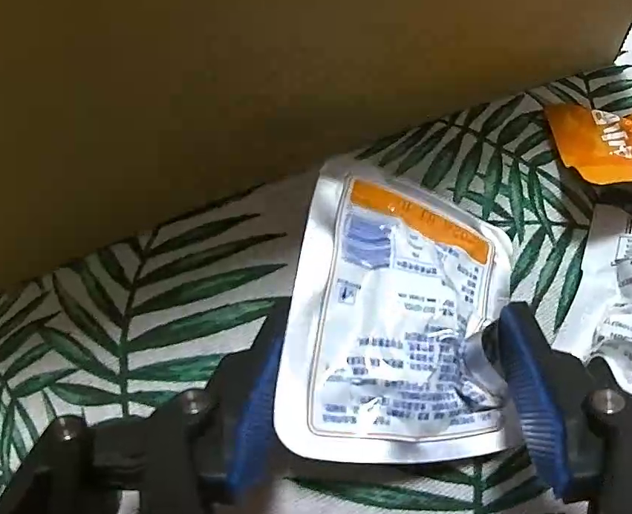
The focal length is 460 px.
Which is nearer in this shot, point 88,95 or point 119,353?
point 88,95

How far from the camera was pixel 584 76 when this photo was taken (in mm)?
181

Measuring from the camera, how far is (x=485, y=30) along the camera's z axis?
132 millimetres

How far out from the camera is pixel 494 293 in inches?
4.93

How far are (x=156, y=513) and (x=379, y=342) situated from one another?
0.068 metres

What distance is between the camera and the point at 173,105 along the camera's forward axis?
11.2 centimetres

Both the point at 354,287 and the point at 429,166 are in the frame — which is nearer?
the point at 354,287

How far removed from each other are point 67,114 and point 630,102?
9.05 inches

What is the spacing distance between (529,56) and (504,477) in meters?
0.152

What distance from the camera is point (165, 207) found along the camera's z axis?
14.6 centimetres

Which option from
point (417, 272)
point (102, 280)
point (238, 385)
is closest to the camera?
point (238, 385)

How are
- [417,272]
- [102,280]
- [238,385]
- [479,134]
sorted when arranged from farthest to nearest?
[479,134], [102,280], [417,272], [238,385]

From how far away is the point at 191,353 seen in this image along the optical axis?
13.1 centimetres

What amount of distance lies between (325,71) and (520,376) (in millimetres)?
97

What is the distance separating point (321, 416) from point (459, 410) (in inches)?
1.44

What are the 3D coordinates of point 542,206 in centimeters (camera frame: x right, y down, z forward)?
(8.0, -1.7, 14.8)

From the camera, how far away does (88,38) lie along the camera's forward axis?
0.280ft

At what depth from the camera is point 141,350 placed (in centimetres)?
13.2

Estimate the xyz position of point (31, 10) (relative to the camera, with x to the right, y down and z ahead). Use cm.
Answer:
(-6.4, -4.8, 7.2)

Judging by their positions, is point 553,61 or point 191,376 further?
point 553,61

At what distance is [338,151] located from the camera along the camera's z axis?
0.159m

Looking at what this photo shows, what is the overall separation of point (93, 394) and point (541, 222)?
15.9cm

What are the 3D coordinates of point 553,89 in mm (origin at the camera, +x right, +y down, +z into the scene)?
(106, -75, 176)
